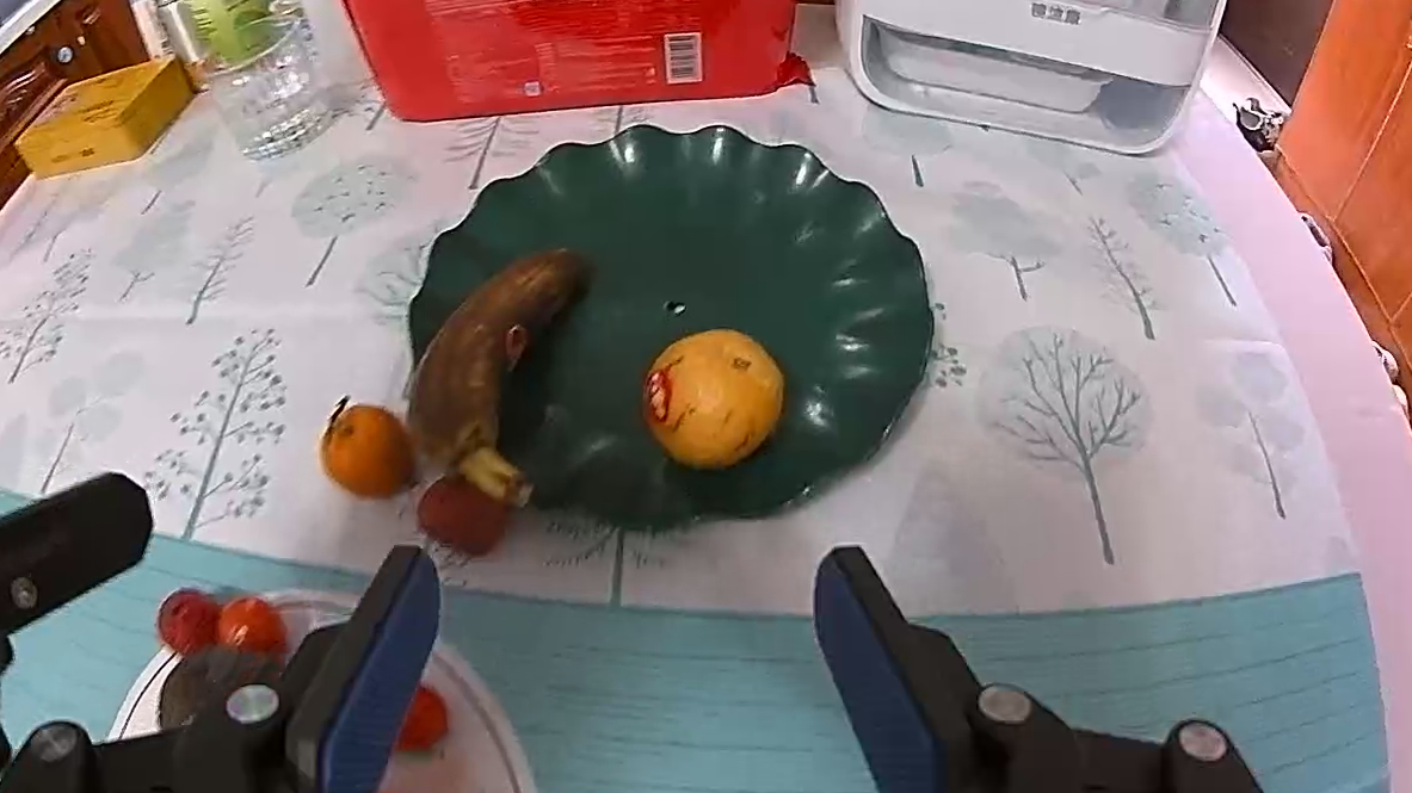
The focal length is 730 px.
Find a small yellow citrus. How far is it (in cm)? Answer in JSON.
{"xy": [713, 389], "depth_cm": 26.0}
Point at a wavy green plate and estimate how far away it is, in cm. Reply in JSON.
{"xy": [713, 228], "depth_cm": 37.9}
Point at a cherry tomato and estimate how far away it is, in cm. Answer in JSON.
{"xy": [248, 626], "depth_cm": 25.1}
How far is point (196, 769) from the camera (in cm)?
6.1
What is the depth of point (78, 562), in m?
0.10
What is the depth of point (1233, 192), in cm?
38.3
